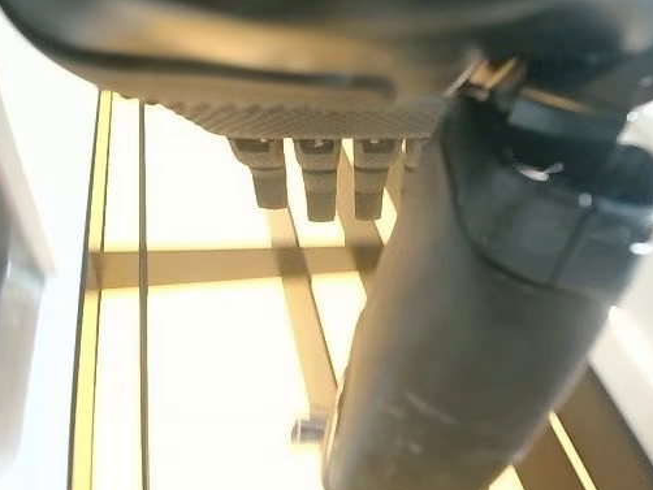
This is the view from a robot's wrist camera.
[request] how far away is pixel <475, 399> from the camera in this shot
[cm]
[reply] approximately 6.4 centimetres
[request] is the camera less than 3 centimetres away from pixel <493, 364>
[reply] no
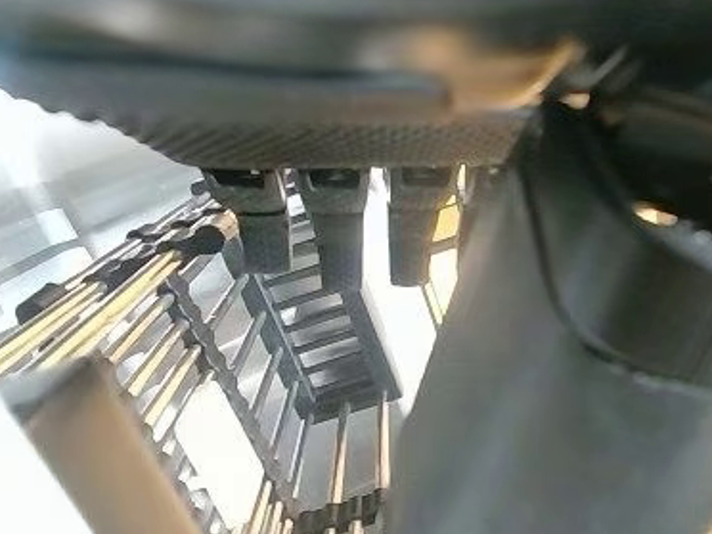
[request] how far away is pixel <399, 131> from the camera in this shot
[cm]
[reply] approximately 7.1 centimetres
[request] is the camera less than 4 centimetres away from pixel <668, 90>
[reply] no
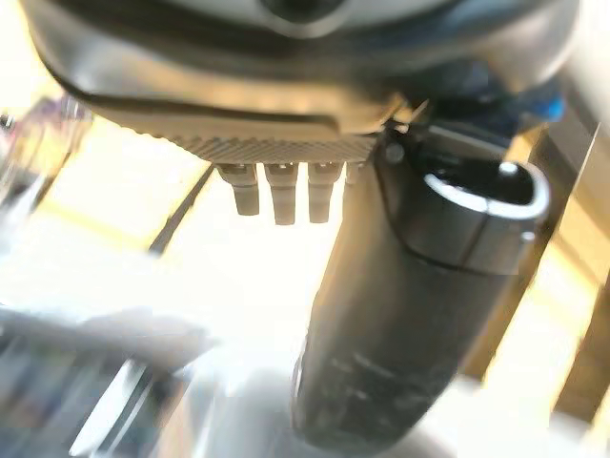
[request] how far away is pixel <172, 51> from the camera in this shot
[cm]
[reply] approximately 4.2 centimetres
[request] is the camera less than 8 centimetres away from pixel <198, 26>
[reply] yes
